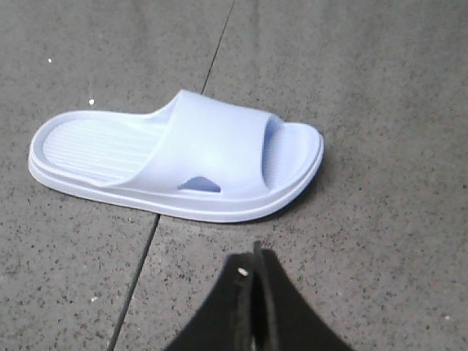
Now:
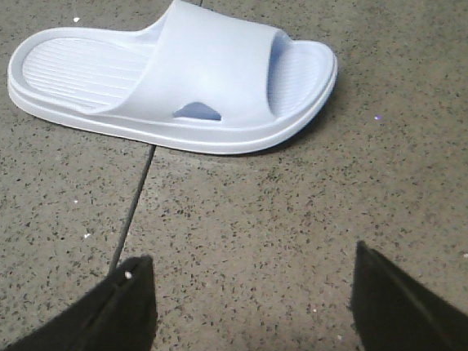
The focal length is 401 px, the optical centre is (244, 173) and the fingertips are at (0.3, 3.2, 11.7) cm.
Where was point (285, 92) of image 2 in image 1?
[278, 167]
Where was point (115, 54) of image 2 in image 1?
[127, 134]
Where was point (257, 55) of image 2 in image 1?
[253, 136]
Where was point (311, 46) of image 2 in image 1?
[300, 128]
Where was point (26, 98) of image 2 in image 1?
[45, 172]
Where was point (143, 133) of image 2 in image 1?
[149, 203]
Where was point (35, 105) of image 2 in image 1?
[52, 179]
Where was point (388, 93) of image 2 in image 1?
[370, 167]
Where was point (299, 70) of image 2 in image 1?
[290, 148]
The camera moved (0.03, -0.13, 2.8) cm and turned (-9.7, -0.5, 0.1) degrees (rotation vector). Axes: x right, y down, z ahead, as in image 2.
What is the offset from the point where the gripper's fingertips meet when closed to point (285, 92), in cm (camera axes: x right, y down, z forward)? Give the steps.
In image 1: (278, 167)
Lens distortion: small
Corrected for the turn = (278, 167) rotated by (9.7, 0.5, -0.1) degrees = (282, 98)
Shift in y = 98 - 92 = 6 px, too small to triangulate
Depth by eye ≈ 27.9 cm
Right of the camera = (x - centre x) · depth / focal length = (285 - 244) · 27.9 / 401 = 2.9 cm
Down from the camera = (y - centre y) · depth / focal length = (92 - 173) · 27.9 / 401 = -5.6 cm
From the fingertips = (right, down, depth) - fingertips = (2.9, -5.6, 27.9) - (0.3, 3.2, 11.7) = (2.6, -8.8, 16.2) cm
Between the fingers? no
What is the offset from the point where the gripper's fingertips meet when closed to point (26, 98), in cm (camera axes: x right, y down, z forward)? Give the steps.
In image 1: (45, 172)
Lens distortion: small
Corrected for the turn = (45, 172) rotated by (9.7, 0.5, -0.1) degrees = (46, 104)
Shift in x = 46 - 26 = 20 px
Pixels from centre = 46 - 244 = -198 px
Depth = (focal length · move right - pixels from centre · move ahead) / shift = (401 · 0.03 - (-198) · 2.8) / 20 = (12.03 - (-554.4)) / 20 = 566.43 / 20 = 28.3 cm
Right of the camera ≈ -15.2 cm
Down from the camera ≈ -5.2 cm
From the fingertips = (right, down, depth) - fingertips = (-15.2, -5.2, 28.3) - (0.3, 3.2, 11.7) = (-15.5, -8.4, 16.6) cm
Between the fingers? no
